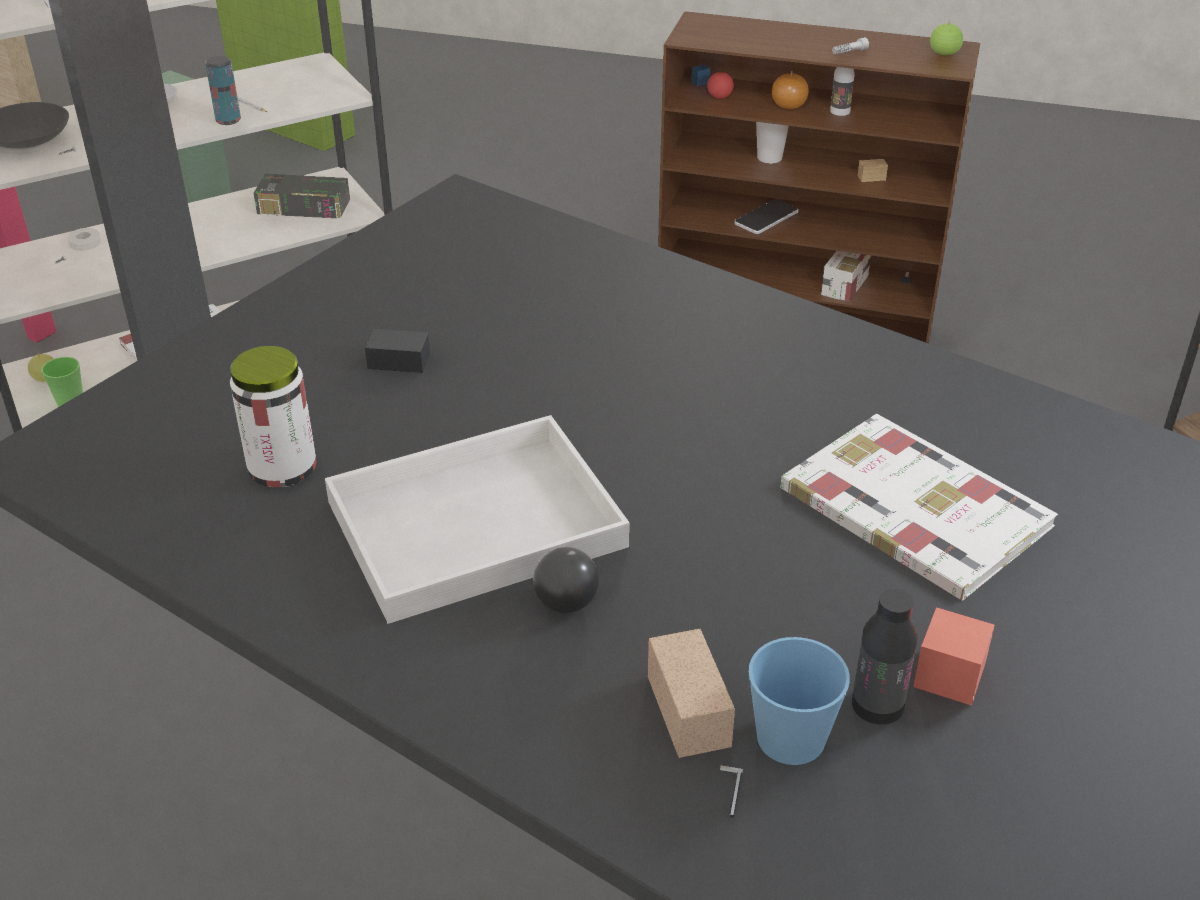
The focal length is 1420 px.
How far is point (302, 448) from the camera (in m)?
1.588
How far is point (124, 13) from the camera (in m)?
2.553
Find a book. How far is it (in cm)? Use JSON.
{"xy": [919, 505], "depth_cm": 155.6}
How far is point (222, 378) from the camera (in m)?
1.774
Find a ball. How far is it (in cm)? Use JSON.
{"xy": [566, 579], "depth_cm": 140.9}
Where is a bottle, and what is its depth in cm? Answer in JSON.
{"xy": [885, 660], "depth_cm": 128.4}
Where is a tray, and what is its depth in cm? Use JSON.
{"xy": [472, 515], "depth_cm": 156.6}
